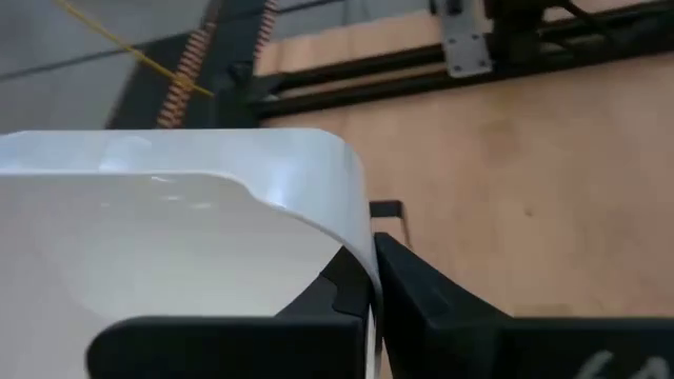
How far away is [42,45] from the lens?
2720 millimetres

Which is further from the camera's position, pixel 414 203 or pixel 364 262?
pixel 414 203

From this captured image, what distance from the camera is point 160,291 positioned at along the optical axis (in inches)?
5.80

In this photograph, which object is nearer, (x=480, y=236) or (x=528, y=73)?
(x=480, y=236)

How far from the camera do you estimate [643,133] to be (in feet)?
1.18

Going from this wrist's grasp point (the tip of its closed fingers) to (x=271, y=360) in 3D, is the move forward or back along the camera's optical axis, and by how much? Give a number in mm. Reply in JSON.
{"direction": "back", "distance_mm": 74}

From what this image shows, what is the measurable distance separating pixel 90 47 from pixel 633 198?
325.2cm

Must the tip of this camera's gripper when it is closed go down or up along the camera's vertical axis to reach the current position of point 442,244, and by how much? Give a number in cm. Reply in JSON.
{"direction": "down", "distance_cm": 3.6}

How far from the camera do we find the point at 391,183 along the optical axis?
16.19 inches

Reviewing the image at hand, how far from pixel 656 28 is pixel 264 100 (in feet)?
1.64

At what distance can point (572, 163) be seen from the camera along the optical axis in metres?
0.36

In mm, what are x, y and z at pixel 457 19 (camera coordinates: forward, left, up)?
(478, -166, 245)

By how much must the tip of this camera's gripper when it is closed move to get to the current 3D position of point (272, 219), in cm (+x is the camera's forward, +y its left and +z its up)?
(2.8, 3.7, 0.8)

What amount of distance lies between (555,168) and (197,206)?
1.224 feet

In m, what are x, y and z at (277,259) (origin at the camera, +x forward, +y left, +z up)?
(0.143, 0.026, -0.028)

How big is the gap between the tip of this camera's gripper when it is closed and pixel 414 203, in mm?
291

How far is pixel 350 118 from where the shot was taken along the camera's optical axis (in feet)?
1.57

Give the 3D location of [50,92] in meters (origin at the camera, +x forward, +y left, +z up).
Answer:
(2.369, 2.037, 0.707)

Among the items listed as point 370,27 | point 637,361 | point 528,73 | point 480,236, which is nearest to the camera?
point 637,361

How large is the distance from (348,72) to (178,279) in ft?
1.39

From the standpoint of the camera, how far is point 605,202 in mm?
336

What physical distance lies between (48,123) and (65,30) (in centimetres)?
112.5

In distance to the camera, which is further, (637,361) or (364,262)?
(364,262)

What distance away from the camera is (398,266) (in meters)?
0.08

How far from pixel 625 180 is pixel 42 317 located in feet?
1.52

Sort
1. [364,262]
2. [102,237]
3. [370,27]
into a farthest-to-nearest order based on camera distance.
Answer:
[370,27] > [102,237] > [364,262]

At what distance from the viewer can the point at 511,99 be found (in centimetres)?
42.6
